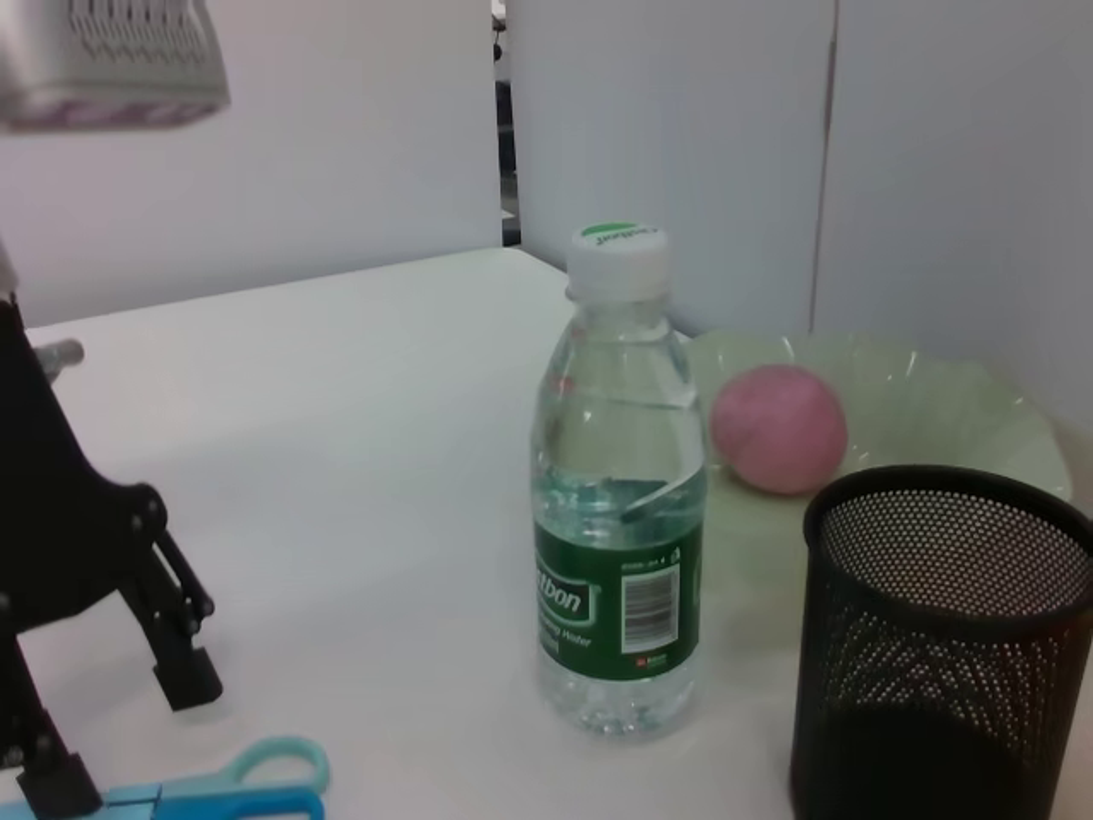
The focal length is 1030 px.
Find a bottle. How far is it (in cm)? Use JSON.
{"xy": [617, 434], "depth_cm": 32.7}
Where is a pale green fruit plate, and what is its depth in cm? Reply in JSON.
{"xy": [916, 409], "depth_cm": 52.7}
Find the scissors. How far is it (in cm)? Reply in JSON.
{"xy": [222, 795], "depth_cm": 34.7}
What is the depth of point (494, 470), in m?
0.561
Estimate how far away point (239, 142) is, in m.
0.823
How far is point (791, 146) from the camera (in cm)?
60.0
